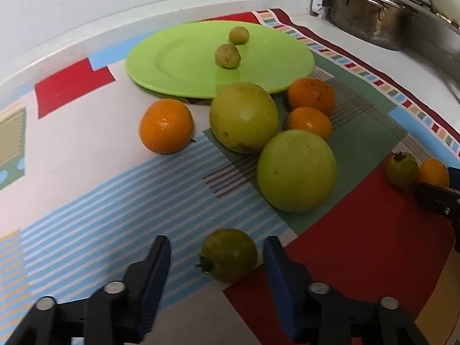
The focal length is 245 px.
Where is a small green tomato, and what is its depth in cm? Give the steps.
Location: (228, 254)
Edge pixels: (206, 273), (249, 236)
Size in pixels = √((249 - 206)² + (273 - 236)²) = 57 px
Actual size ≈ 2.8 cm
Distance = focal length · actual size / size in pixels = 245 · 2.8 / 57 = 12.0 cm
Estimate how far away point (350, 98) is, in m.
0.230
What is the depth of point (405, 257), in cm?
12.4
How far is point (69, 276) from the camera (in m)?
0.124
